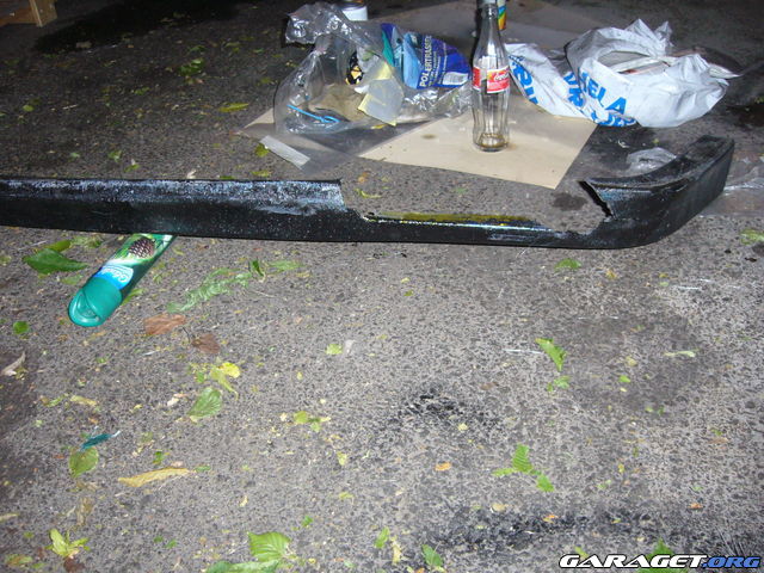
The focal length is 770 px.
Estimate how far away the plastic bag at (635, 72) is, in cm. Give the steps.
Edges: (509, 72), (736, 74)
Actual size ≈ 42.2 cm
Apparent size = √((736 − 509)² + (74 − 72)²) = 227 px
Depth = focal length × actual size ÷ apparent size = 770 × 42.2 ÷ 227 = 143.1 cm
